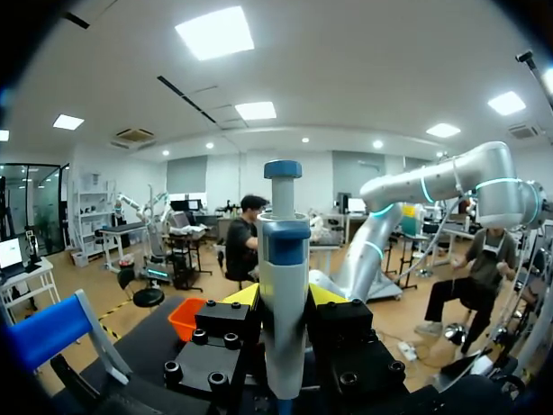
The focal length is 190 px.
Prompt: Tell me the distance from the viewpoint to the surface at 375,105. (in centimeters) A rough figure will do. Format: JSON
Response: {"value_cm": 238}

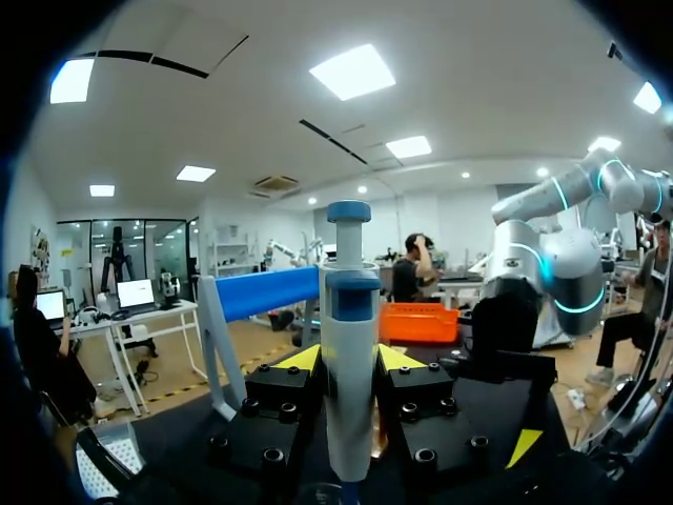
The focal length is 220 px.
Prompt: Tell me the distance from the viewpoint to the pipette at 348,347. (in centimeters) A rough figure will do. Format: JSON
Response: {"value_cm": 9}

